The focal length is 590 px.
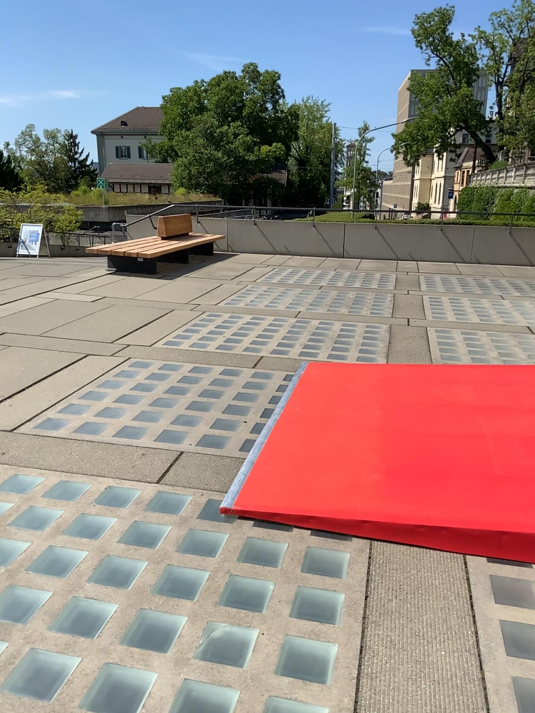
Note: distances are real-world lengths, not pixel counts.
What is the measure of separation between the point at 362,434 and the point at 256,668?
1.84 metres

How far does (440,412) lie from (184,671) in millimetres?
2459

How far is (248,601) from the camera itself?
2256 mm

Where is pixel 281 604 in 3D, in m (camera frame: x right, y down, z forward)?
(0.06, 0.96, 2.23)

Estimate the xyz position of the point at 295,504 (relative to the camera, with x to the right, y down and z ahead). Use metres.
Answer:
(0.14, 0.74, 2.81)

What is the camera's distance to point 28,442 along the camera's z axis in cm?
356

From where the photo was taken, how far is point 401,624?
2.12 meters

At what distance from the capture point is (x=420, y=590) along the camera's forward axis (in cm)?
231

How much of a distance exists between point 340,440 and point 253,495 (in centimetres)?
79

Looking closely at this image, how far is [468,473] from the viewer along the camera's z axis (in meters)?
3.01

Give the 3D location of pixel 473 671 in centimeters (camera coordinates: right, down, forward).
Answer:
(67, 105, 192)

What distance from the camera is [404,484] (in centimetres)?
294

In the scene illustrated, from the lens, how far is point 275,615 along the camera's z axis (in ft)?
7.11

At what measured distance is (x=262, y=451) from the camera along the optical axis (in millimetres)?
3420

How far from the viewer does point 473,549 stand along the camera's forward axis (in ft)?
8.25
